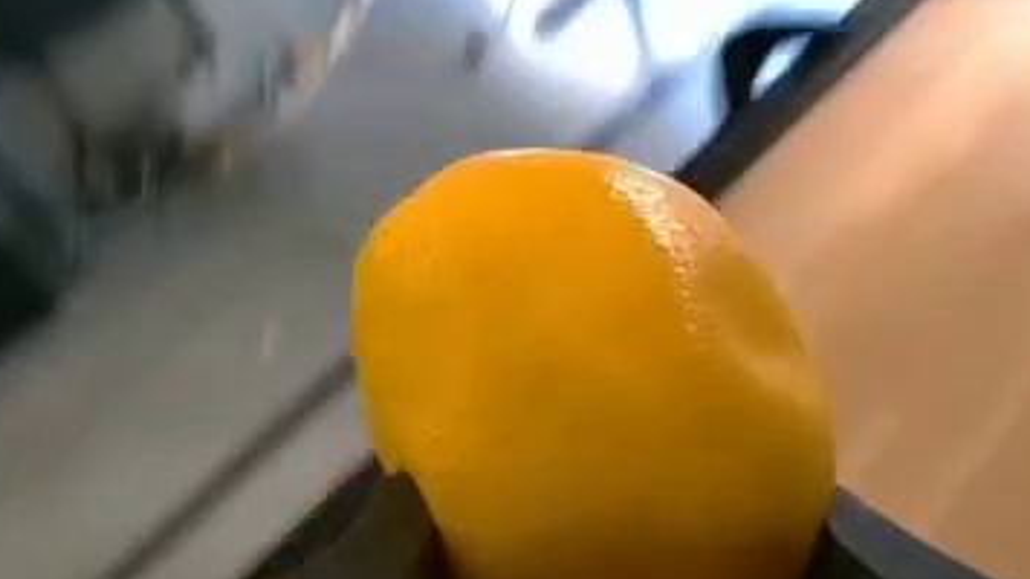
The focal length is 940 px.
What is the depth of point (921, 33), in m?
0.548
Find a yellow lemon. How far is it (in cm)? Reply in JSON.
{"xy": [591, 380], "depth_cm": 9.0}
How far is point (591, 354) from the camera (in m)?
0.091
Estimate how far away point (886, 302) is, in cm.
40.9
